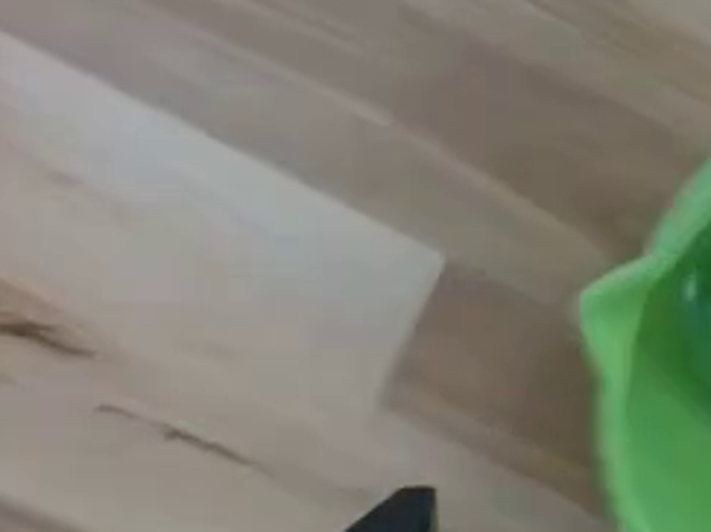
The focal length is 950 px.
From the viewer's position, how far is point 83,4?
175mm

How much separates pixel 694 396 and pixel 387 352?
5.6 centimetres

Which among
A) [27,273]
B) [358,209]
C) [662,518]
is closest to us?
[662,518]

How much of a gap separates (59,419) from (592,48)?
4.97 inches

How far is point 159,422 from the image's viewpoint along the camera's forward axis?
19.4cm

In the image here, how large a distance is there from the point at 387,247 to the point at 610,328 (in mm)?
63

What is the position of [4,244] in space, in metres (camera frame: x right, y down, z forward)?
(-0.065, -0.003, 0.192)

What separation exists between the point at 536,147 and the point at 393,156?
25 millimetres

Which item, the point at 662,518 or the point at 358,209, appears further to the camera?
the point at 358,209

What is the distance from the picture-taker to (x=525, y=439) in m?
0.174

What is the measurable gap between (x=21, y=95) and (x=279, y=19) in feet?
0.164

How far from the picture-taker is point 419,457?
181 millimetres

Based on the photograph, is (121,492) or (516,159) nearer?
(516,159)

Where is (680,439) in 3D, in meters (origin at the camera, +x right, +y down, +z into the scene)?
(0.054, 0.029, 0.149)

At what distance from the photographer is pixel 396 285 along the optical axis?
0.566 ft

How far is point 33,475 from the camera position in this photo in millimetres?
205

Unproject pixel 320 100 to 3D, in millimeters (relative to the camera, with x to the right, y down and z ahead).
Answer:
(-5, -28, 168)

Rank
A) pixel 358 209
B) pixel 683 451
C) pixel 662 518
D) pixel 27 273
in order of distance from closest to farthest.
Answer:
pixel 662 518 → pixel 683 451 → pixel 358 209 → pixel 27 273

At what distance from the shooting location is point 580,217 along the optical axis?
0.526ft

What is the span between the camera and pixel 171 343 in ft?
0.618

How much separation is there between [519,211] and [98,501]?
0.108 meters

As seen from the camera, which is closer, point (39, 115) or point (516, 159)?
point (516, 159)

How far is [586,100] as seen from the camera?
155 millimetres
